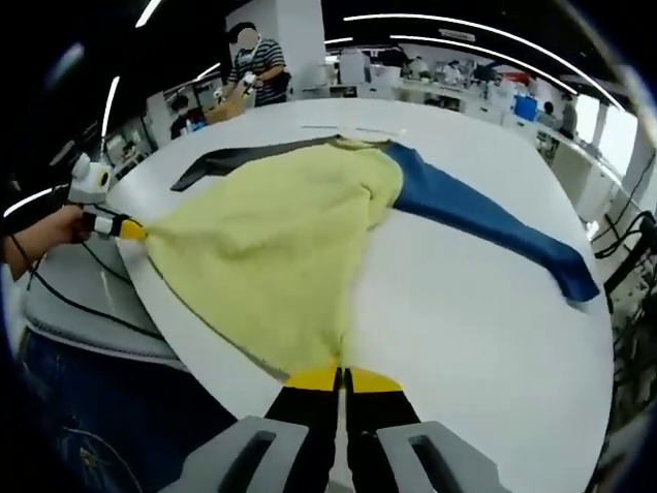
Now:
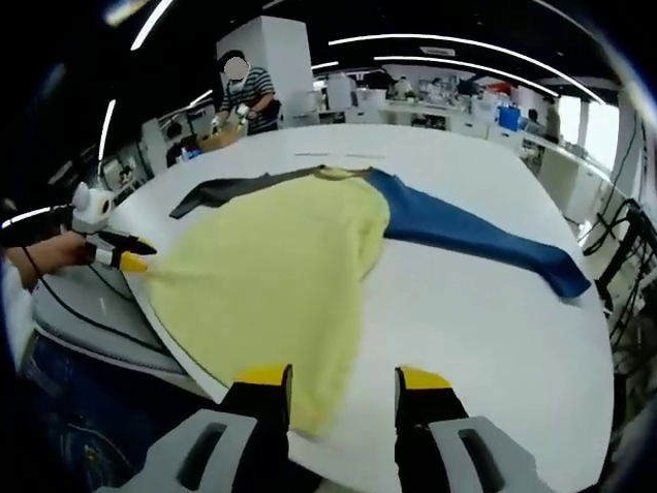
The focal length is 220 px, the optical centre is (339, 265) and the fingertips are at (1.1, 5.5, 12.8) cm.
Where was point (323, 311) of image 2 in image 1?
[327, 276]
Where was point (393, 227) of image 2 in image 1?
[406, 200]
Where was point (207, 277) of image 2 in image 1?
[211, 241]
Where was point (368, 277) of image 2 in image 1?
[373, 246]
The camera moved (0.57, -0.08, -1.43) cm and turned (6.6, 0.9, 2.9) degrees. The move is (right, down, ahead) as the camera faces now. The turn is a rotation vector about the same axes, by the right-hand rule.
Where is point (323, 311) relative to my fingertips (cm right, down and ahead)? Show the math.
Same point in image 1: (327, 276)
Lens distortion: small
Corrected for the turn = (327, 276) rotated by (-6.6, -0.9, -2.9) degrees = (325, 302)
Parallax in y = 302 - 311 = -9 px, too small to triangulate
Depth by eye ≈ 19.5 cm
Right of the camera = (x - centre x) * depth / focal length = (323 - 339) * 19.5 / 220 = -1.4 cm
Down from the camera = (y - centre y) * depth / focal length = (311 - 265) * 19.5 / 220 = 4.1 cm
From the fingertips = (right, down, depth) - fingertips = (-1.4, 4.1, 19.5) - (1.1, 5.5, 12.8) = (-2.5, -1.4, 6.7) cm
Is that point where the fingertips would close? no
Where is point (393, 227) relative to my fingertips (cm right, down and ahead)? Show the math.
Same point in image 1: (406, 200)
Lens distortion: small
Corrected for the turn = (406, 200) rotated by (-6.6, -0.9, -2.9) degrees = (398, 224)
Parallax in x = 398 - 393 = 5 px, too small to triangulate
Depth by eye ≈ 26.6 cm
Right of the camera ≈ 6.7 cm
Down from the camera ≈ -4.8 cm
From the fingertips = (right, down, depth) - fingertips = (6.7, -4.8, 26.6) - (1.1, 5.5, 12.8) = (5.6, -10.3, 13.8) cm
Is that point where the fingertips would close? no
